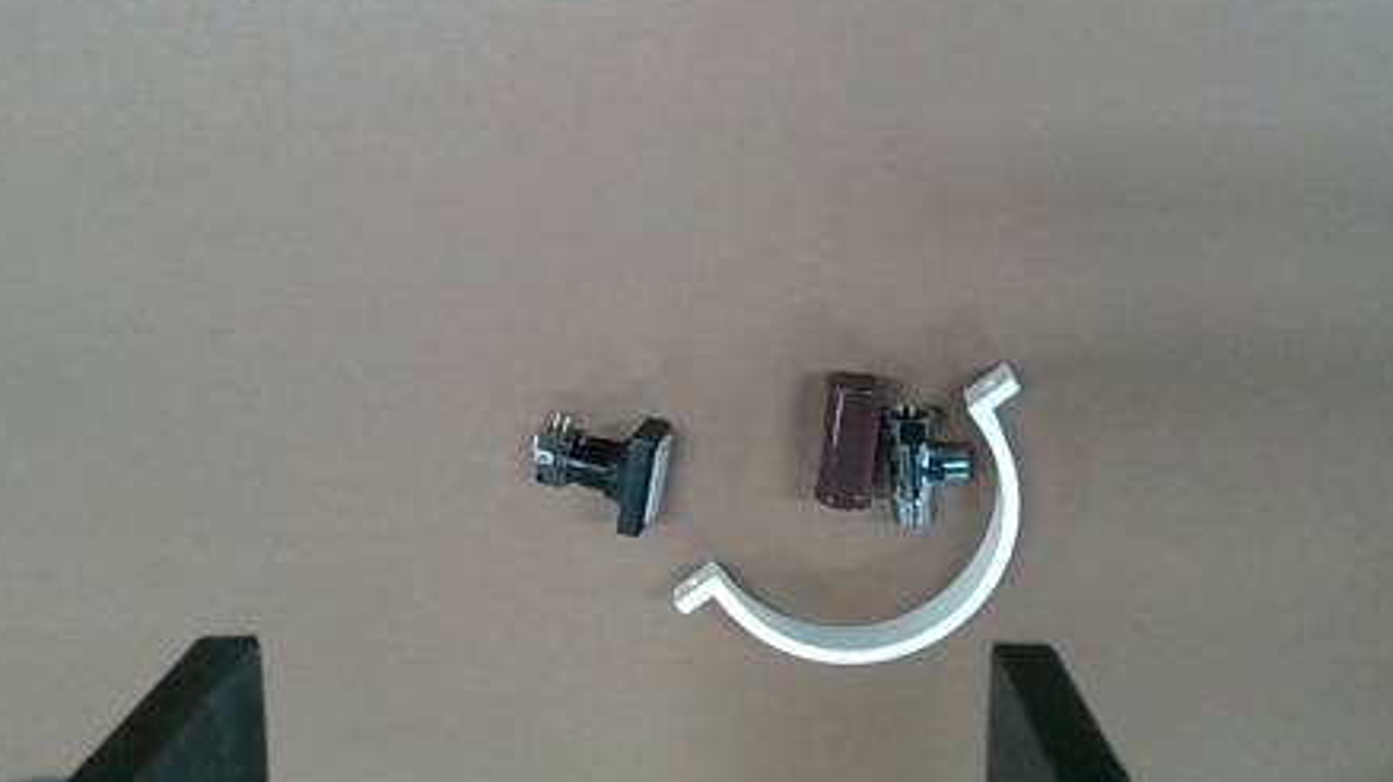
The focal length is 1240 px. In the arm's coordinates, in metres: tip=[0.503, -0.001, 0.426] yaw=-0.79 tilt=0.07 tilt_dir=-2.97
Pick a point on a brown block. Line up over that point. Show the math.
Brown block: at (841, 443)
Going straight down, the gripper lands at: (719, 242)
Error right in the picture: about 0.056 m
Error up in the picture: about -0.095 m
Picture right, in the arm's axes = (cos(yaw), sin(yaw)) = (cos(-0.79), sin(-0.79)) = (0.704, -0.710)
Picture up, in the arm's axes = (-sin(yaw), cos(yaw)) = (0.710, 0.704)
Move = error right * picture right + error up * picture up = 0.056 * (0.704, -0.710) + (-0.095) * (0.710, 0.704) = (-0.028, -0.107) m
Goal = tip + move = (0.503, -0.001) + (-0.028, -0.107) = (0.475, -0.108) m
Length of the move = sqrt((-0.028)^2 + (-0.107)^2) = 0.111 m
Lined up before the move (within 0.02 m)? 0.111 >= 0.02, so no
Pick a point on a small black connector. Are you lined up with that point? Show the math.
Small black connector: at (615, 468)
Going straight down, the gripper lands at: (719, 242)
Error right in the picture: about -0.052 m
Error up in the picture: about -0.108 m
Picture right, in the arm's axes = (cos(yaw), sin(yaw)) = (cos(-0.79), sin(-0.79)) = (0.704, -0.710)
Picture up, in the arm's axes = (-sin(yaw), cos(yaw)) = (0.710, 0.704)
Move = error right * picture right + error up * picture up = -0.052 * (0.704, -0.710) + (-0.108) * (0.710, 0.704) = (-0.113, -0.039) m
Goal = tip + move = (0.503, -0.001) + (-0.113, -0.039) = (0.390, -0.040) m
Length of the move = sqrt((-0.113)^2 + (-0.039)^2) = 0.120 m
Lined up (within 0.02 m)? 0.120 >= 0.02, so no
